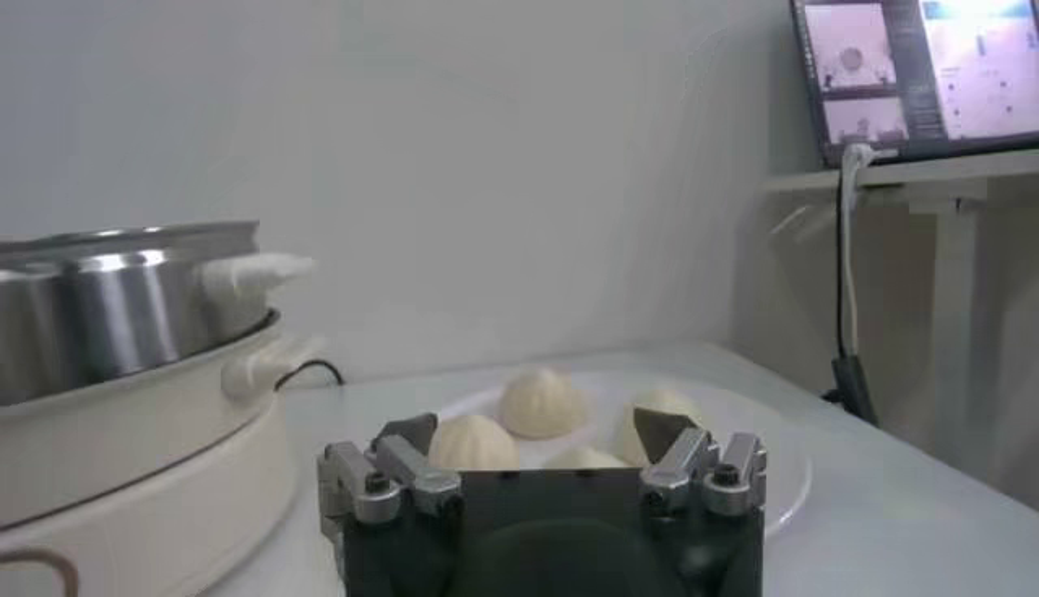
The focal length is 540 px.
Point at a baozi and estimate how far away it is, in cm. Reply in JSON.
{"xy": [544, 401], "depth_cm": 50.8}
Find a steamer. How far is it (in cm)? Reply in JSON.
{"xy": [124, 307], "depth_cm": 29.1}
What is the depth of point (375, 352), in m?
0.750
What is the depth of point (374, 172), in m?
0.710
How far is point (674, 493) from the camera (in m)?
0.145
